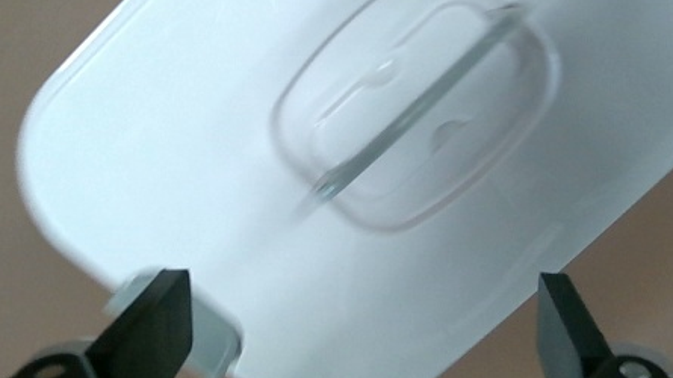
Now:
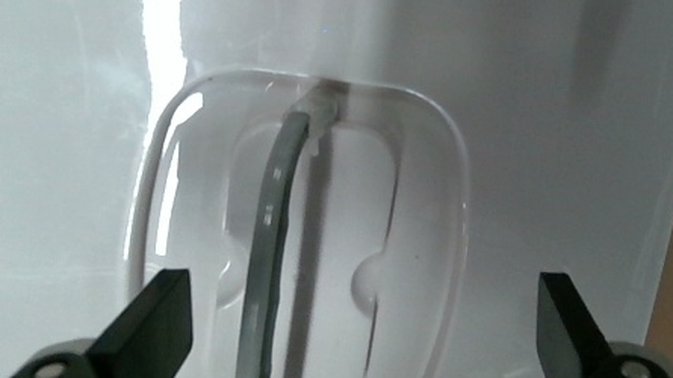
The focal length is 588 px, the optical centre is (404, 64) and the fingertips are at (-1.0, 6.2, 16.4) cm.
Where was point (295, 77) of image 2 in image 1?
out of view
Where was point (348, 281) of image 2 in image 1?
[437, 125]
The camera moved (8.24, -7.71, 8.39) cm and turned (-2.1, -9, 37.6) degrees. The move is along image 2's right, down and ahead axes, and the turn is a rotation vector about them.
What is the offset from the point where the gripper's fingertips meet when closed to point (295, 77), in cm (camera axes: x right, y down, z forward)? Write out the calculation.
Match in image 1: out of view, so can't triangulate
Depth ≈ 17.1 cm
Right of the camera = (x − centre x) × depth / focal length = (295 − 404) × 17.1 / 588 = -3.2 cm
Down from the camera = (y − centre y) × depth / focal length = (77 − 64) × 17.1 / 588 = 0.4 cm
Offset = (right, down, depth) − fingertips = (-3.2, 0.4, 17.1) − (-1.0, 6.2, 16.4) = (-2.2, -5.8, 0.7) cm
Between the fingers? no
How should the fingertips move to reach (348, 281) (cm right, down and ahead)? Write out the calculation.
Match in image 1: (437, 125)
Lens distortion: small
With the camera's turn undone = (437, 125) rotated by (2.1, 9, -37.6) degrees = (549, 43)
Disparity in y = 43 − 281 = -238 px
Pixels from centre = 43 − 64 = -21 px
Depth = (focal length × move down − pixels from centre × move ahead) / disparity = (588 × (-7.71) − (-21) × 8.39) / (-238) = (-4533.48 − (-176.19)) / (-238) = -4357.29 / (-238) = 18.3 cm
Right of the camera = (x − centre x) × depth / focal length = (348 − 404) × 18.3 / 588 = -1.7 cm
Down from the camera = (y − centre y) × depth / focal length = (281 − 64) × 18.3 / 588 = 6.8 cm
Offset = (right, down, depth) − fingertips = (-1.7, 6.8, 18.3) − (-1.0, 6.2, 16.4) = (-0.7, 0.6, 1.9) cm
Between the fingers? no
